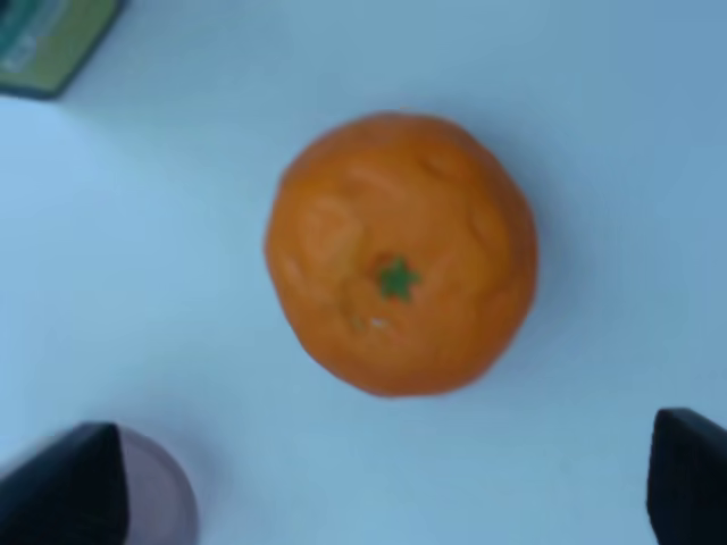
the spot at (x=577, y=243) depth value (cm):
21
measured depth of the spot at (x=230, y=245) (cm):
22
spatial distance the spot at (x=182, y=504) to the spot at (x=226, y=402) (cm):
4
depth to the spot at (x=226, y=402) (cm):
23
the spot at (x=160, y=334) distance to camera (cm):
22
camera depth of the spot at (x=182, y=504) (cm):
23
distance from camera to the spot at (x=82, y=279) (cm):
22
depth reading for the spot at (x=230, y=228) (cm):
22
